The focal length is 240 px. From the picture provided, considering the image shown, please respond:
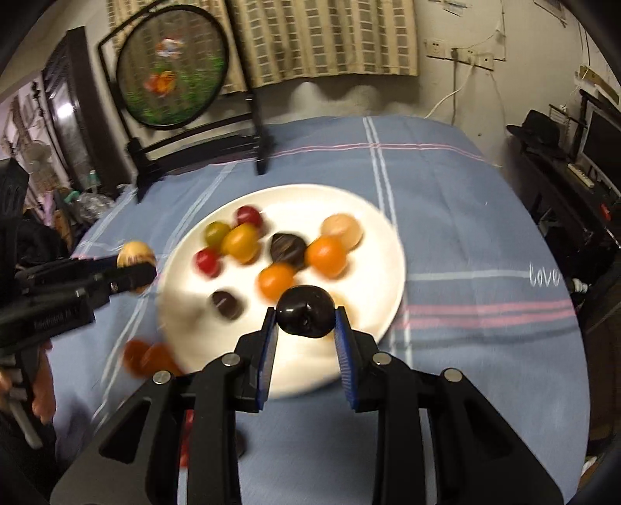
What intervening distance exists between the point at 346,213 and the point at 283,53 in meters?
0.897

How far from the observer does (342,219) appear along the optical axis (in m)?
0.244

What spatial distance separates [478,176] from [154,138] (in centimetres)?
156.2

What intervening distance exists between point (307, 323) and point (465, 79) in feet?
3.881

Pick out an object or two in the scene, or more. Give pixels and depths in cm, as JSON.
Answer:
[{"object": "glossy dark purple plum", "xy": [305, 310], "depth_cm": 11.5}]

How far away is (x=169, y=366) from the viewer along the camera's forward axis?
0.537 ft

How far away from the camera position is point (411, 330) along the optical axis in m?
0.182

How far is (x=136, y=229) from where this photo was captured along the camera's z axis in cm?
38.0

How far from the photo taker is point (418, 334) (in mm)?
178

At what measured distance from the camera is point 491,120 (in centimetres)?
73.9

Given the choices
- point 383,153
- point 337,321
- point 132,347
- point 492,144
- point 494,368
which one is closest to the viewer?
point 337,321

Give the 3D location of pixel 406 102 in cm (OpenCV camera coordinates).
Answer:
(43.1, -66.1, 82.7)

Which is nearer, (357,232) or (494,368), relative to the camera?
(494,368)

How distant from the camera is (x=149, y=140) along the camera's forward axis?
1115 millimetres

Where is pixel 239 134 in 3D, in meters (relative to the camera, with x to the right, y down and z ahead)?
(-0.145, -0.253, 0.447)

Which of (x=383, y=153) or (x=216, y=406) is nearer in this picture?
(x=216, y=406)

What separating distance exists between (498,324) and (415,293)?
0.299 feet

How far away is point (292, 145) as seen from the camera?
0.476 metres
